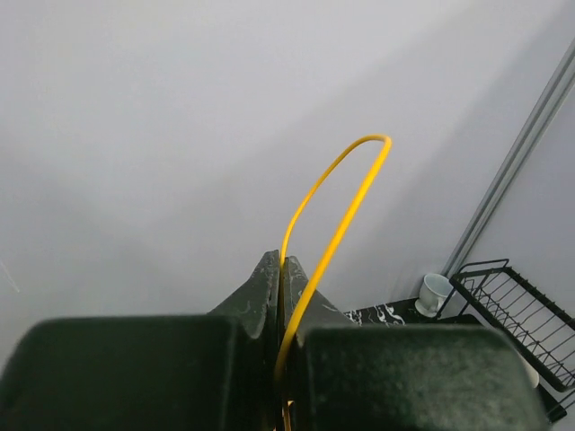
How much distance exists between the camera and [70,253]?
53.0 cm

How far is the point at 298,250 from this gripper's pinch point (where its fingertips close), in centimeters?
56.7

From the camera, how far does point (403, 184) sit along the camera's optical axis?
0.712 m

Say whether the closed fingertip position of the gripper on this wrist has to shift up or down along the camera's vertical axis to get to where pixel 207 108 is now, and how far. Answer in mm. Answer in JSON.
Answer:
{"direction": "up", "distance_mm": 170}

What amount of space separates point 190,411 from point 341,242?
728 millimetres

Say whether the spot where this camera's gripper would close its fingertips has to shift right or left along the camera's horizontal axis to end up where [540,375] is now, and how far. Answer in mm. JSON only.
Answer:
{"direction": "right", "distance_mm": 24}

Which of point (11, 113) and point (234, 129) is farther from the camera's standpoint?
point (234, 129)

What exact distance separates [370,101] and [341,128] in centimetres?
6.3

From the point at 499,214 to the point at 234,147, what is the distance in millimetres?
677

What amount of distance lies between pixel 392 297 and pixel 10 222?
2.823 feet

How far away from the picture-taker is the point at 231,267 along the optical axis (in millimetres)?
673

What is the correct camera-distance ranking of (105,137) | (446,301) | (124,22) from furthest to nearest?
(446,301), (105,137), (124,22)

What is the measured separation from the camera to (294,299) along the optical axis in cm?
9.7

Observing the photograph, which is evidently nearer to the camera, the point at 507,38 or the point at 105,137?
the point at 105,137

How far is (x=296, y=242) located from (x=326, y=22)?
0.390m

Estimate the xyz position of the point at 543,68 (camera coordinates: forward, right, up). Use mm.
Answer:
(663, 486, 287)

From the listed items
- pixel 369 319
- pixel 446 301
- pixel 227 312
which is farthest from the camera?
pixel 369 319

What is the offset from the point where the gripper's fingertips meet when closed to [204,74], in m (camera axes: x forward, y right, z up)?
(0.300, -0.107, 0.206)

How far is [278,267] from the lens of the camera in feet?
0.441

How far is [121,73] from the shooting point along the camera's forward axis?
0.413m

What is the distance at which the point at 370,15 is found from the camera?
0.487 m

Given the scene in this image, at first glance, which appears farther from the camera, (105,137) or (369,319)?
(369,319)

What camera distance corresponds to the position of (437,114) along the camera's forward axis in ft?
2.088

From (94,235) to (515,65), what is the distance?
2.557 ft

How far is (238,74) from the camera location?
0.466 m

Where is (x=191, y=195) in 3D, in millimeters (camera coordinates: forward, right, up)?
(547, -152, 37)

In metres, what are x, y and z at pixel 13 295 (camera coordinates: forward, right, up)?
(0.538, -0.427, -0.120)
